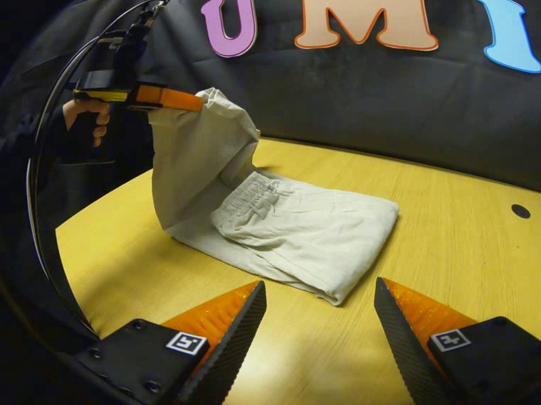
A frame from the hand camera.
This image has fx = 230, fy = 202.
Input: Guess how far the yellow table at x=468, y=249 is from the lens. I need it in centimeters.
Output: 25.9 centimeters.
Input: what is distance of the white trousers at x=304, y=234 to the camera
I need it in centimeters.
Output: 32.5 centimeters.
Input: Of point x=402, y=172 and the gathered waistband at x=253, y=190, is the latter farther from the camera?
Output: Nope.
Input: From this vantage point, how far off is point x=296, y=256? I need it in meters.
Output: 0.289 meters.
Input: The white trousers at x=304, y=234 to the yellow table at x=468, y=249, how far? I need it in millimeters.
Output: 273 millimeters.
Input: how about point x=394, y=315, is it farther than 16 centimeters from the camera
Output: Nope.
